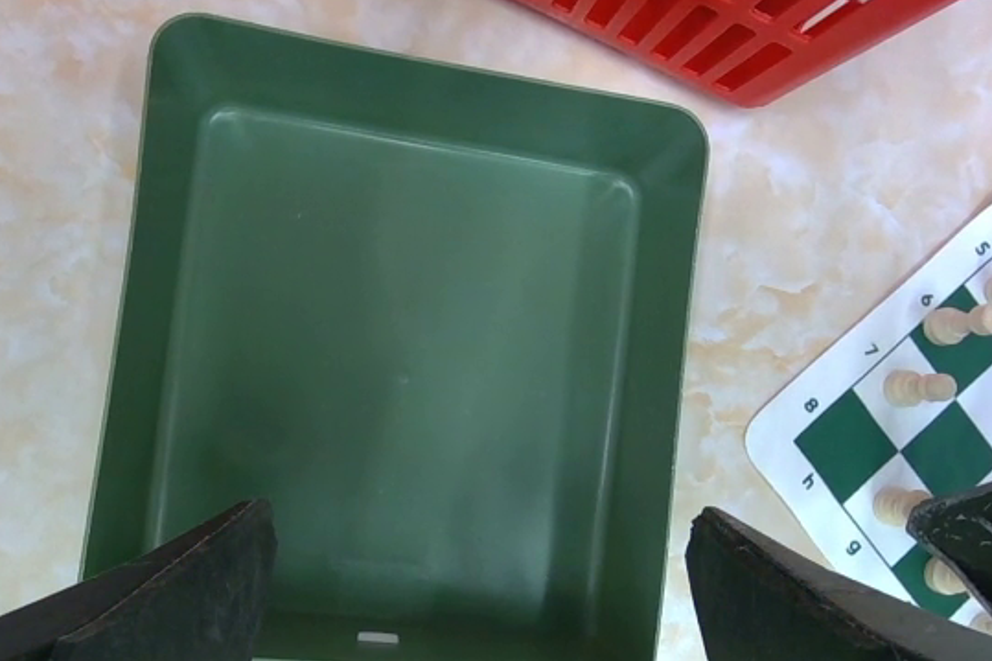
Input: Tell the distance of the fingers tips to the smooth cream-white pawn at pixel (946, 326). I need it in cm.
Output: 27.1 centimeters
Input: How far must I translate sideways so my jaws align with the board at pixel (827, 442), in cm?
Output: right: 15.3 centimeters
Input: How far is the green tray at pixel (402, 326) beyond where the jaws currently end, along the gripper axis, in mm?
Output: 135 millimeters
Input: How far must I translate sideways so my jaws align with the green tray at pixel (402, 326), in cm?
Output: left: 3.0 centimeters
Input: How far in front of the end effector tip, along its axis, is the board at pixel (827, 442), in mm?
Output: 118 millimeters
